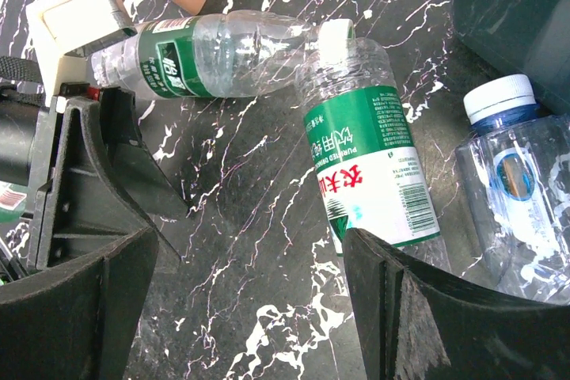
> Should the camera swing right or left to carry the blue-capped bottle at column 533, row 198 away from the centre of the view?
Options: right | left
left
> Bucketing x into two bins where bin 0 is the left half, which does the green-labelled bottle at column 372, row 166 fall in, column 0 or column 1?
Options: column 1 | column 0
column 1
> An arm moving in from the image's right side grabs the first object it reaches horizontally. Which is it, the blue-capped bottle at column 533, row 198 or the green-labelled bottle at column 372, row 166?
Options: the green-labelled bottle | the blue-capped bottle
the blue-capped bottle
